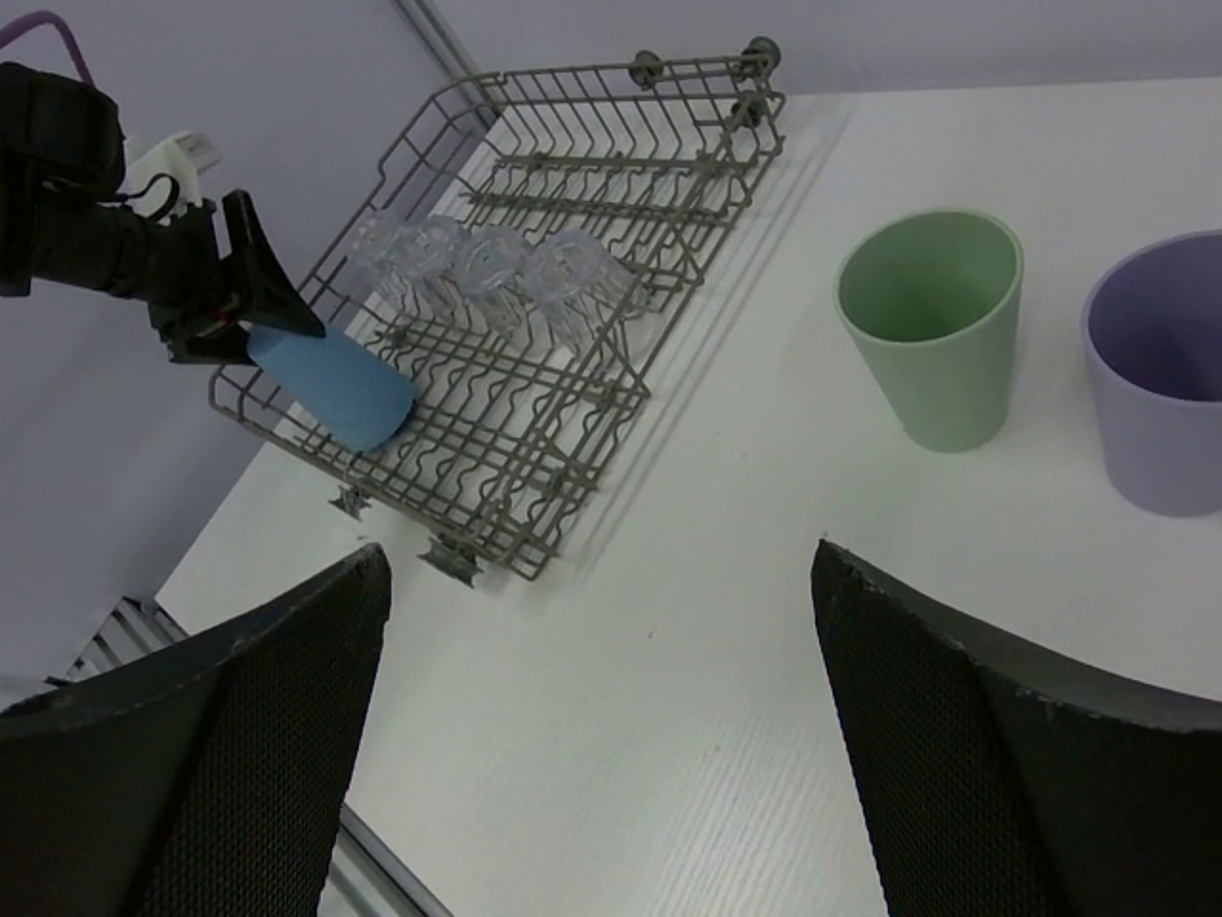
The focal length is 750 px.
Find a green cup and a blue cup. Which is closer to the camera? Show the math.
Green cup: at (927, 291), depth ≈ 42.1 cm
Blue cup: at (354, 392), depth ≈ 64.5 cm
Depths: 42.1 < 64.5
Closer: green cup
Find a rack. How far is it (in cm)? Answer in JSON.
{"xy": [646, 153], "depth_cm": 73.3}
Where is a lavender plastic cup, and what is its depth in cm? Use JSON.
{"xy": [1152, 319], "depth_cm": 34.2}
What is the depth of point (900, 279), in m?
0.413
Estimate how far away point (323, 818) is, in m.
0.114
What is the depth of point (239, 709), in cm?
8.9
